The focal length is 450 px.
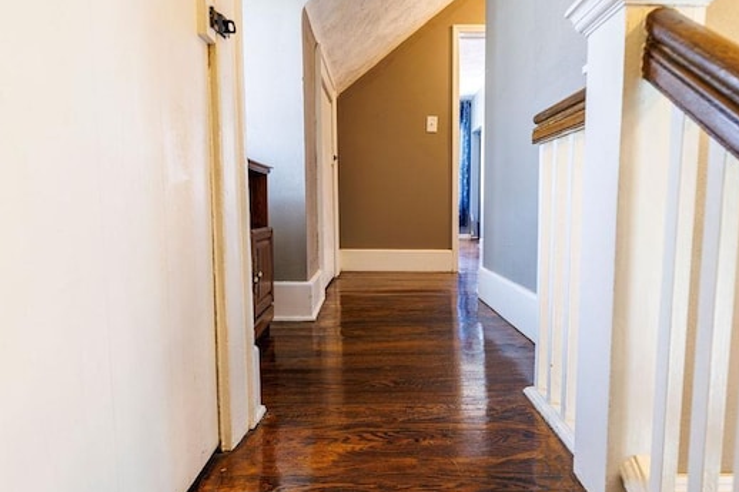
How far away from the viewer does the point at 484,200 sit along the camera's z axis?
9.08ft

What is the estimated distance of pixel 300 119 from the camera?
7.15 ft

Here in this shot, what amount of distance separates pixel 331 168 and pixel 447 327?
1.83 meters

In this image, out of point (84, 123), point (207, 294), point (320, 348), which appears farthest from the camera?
point (320, 348)

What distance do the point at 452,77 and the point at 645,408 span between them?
3363mm

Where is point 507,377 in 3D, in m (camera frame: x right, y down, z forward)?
(0.45, 0.43, 1.48)

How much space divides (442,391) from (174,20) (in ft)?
3.79

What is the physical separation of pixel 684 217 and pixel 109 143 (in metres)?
0.84

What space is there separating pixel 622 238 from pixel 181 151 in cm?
82

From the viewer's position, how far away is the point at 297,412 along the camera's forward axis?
1.26 meters

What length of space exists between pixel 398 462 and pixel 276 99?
1.73 metres

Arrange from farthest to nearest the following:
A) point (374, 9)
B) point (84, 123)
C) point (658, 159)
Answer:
point (374, 9)
point (658, 159)
point (84, 123)

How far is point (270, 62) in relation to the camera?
2134 millimetres

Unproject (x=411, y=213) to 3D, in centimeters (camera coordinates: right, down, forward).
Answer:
(36, -28, 383)

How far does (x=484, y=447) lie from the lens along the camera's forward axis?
1055 millimetres

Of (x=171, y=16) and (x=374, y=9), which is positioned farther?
(x=374, y=9)

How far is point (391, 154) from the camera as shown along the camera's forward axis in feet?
12.4

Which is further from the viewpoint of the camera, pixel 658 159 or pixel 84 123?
pixel 658 159

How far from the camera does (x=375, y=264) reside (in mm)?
3886

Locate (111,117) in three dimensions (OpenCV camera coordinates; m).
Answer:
(-0.36, -0.18, 0.65)

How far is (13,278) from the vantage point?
0.48 metres

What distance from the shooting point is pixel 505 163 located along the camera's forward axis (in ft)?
7.57

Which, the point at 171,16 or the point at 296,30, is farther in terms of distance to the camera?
the point at 296,30
